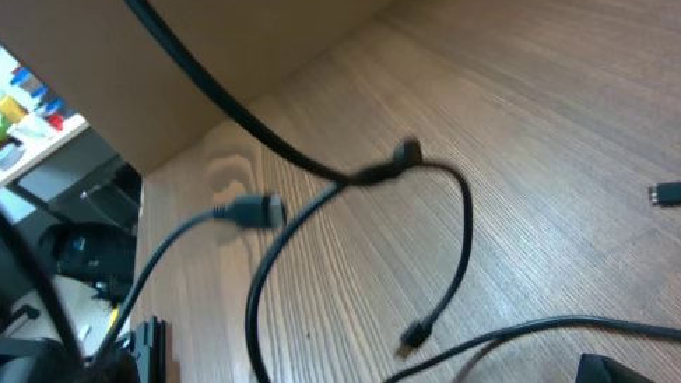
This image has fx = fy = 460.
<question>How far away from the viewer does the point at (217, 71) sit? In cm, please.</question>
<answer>around 80.3 centimeters</answer>
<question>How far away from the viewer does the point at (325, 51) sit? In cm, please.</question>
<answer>around 83.1 centimeters</answer>
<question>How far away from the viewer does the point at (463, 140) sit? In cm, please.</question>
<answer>around 48.8 centimeters</answer>
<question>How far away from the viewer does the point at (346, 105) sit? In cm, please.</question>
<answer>around 66.4 centimeters</answer>
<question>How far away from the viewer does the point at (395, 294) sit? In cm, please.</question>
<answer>around 39.9 centimeters</answer>
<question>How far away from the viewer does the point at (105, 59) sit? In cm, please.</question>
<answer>around 74.7 centimeters</answer>
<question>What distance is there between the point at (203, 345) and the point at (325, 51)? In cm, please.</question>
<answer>around 55.6 centimeters</answer>
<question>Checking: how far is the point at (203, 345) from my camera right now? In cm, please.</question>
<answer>around 48.2 centimeters</answer>
